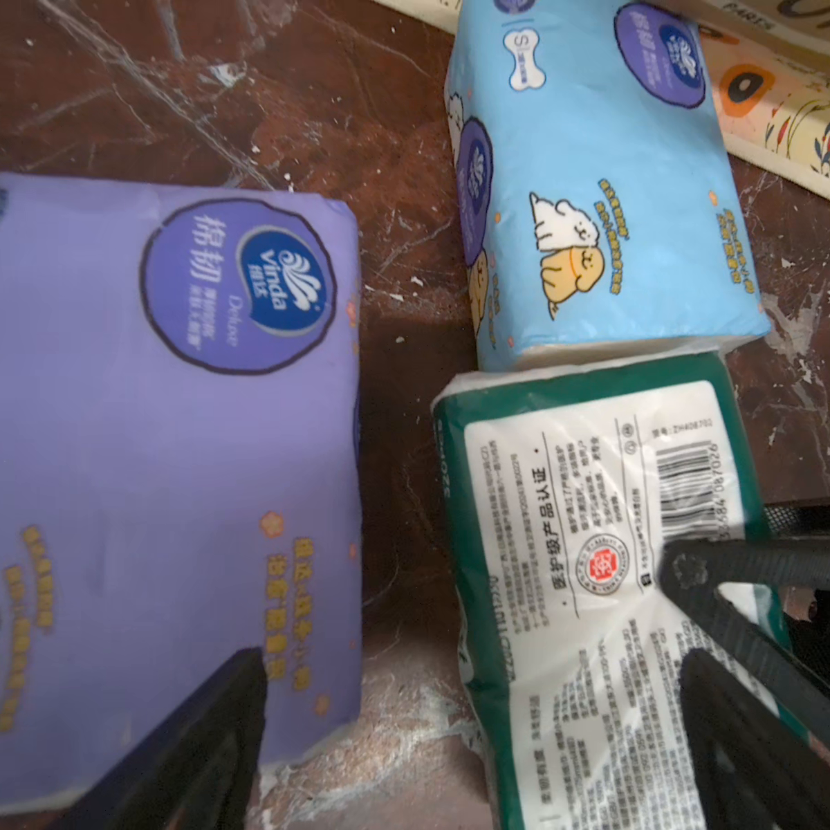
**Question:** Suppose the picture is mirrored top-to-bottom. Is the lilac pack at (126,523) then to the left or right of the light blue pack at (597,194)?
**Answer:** left

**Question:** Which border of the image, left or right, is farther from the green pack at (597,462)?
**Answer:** left

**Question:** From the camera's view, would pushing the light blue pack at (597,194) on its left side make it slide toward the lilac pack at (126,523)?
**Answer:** no

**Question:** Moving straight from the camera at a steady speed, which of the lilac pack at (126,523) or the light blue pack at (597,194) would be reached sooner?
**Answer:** the lilac pack

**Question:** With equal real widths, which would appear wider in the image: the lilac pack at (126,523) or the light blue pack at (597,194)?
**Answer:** the lilac pack

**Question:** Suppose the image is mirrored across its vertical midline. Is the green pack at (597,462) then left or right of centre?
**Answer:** left

